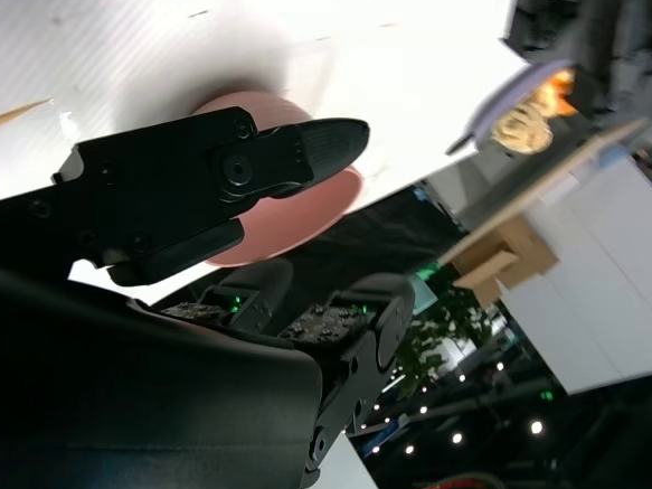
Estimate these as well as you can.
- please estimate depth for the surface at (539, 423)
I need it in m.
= 4.33
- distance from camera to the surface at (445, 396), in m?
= 4.62
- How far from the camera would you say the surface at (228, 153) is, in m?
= 0.10
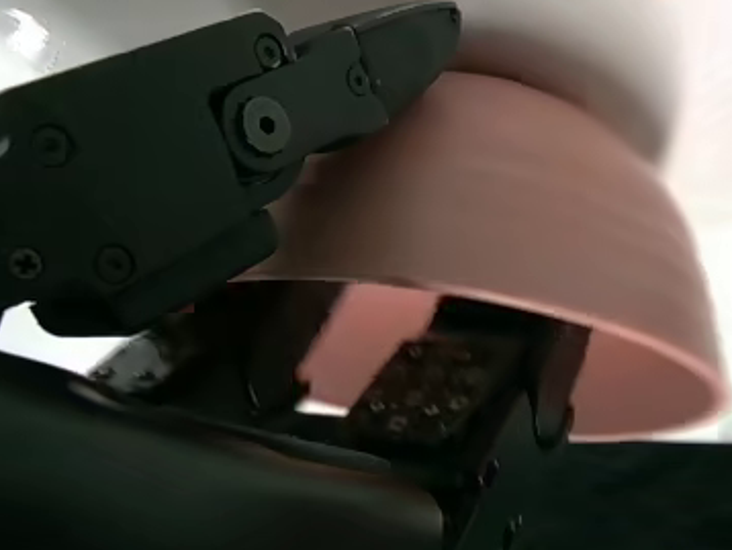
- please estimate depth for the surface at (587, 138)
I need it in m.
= 0.14
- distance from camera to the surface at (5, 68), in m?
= 0.20
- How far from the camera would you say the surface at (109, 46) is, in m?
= 0.19
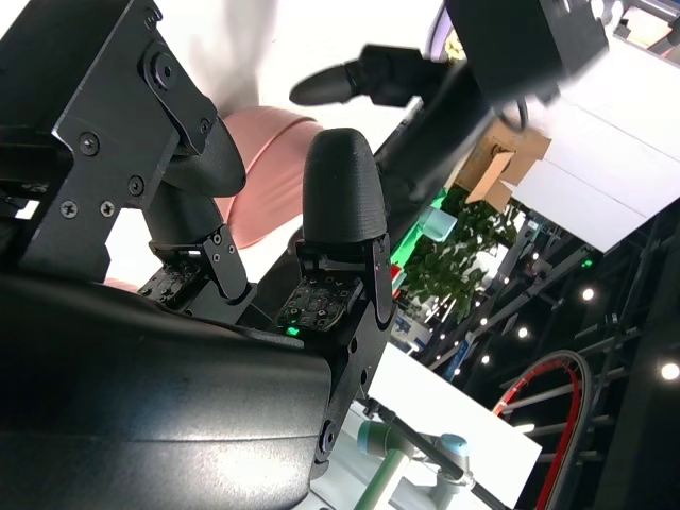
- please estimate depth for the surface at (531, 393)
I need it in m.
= 4.69
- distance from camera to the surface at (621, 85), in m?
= 1.82
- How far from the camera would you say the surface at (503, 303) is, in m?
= 4.89
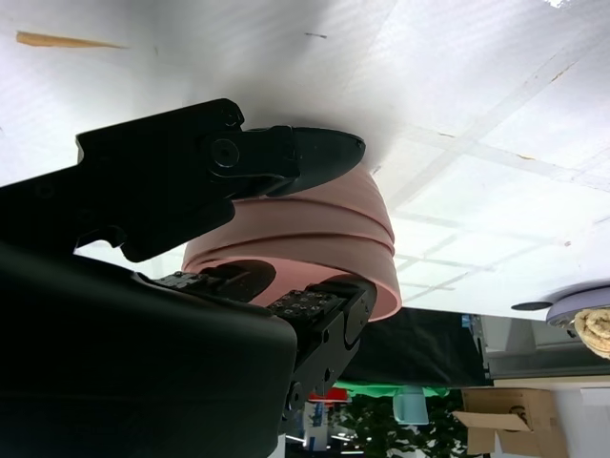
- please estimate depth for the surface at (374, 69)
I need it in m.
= 0.18
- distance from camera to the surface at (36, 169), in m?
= 0.26
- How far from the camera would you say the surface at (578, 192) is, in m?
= 0.30
